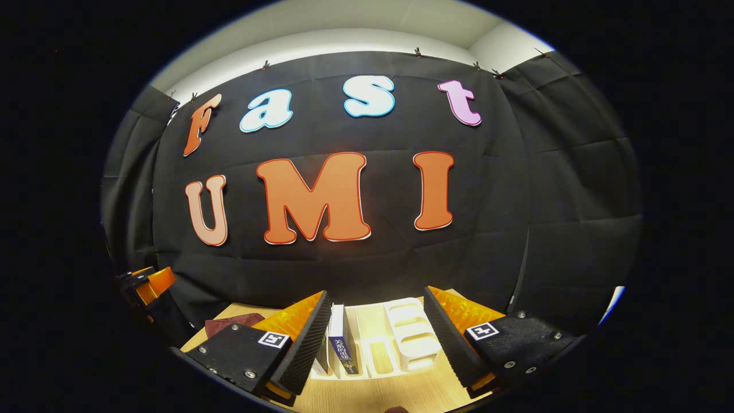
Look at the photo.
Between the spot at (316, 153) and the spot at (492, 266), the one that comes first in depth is the spot at (316, 153).
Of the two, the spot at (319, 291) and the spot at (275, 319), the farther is the spot at (319, 291).
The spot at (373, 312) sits 46.4 cm from the camera.
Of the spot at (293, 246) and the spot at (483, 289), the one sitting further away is the spot at (483, 289).
